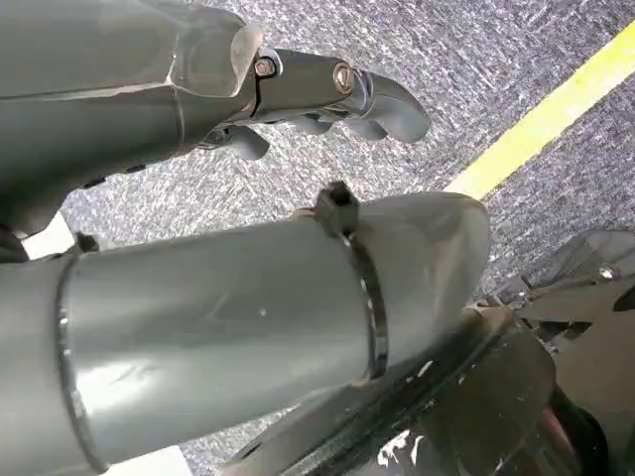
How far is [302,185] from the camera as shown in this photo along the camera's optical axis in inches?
27.36

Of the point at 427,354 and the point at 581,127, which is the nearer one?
the point at 427,354

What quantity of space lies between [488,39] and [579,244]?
276 millimetres

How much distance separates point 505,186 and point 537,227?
6.4 cm

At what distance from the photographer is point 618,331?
6.64 inches

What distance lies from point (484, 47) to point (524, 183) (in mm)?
179

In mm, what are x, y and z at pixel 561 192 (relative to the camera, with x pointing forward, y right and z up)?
(509, 294, 55)

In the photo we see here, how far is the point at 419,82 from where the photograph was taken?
0.578 metres

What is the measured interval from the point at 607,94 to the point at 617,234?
0.159m

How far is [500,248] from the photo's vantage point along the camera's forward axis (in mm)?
552

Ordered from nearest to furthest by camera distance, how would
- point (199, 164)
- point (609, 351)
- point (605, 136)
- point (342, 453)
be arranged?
point (342, 453)
point (609, 351)
point (605, 136)
point (199, 164)

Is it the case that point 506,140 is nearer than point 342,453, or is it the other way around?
point 342,453

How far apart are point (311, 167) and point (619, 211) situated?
1.371ft

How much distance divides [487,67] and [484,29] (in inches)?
1.88

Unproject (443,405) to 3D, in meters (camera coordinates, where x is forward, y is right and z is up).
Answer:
(0.078, 0.023, -0.031)

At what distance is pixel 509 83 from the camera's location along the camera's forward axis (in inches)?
20.52

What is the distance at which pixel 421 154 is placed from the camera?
58.8cm

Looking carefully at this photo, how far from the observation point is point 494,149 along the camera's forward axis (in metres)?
0.540

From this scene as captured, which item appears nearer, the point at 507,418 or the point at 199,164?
the point at 507,418

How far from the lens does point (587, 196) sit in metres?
0.494

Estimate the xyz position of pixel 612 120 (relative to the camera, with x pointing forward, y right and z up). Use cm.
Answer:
(47.4, 33.4, 13.3)

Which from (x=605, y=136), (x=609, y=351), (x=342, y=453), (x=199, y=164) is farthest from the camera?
(x=199, y=164)

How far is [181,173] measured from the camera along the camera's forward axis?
0.840m
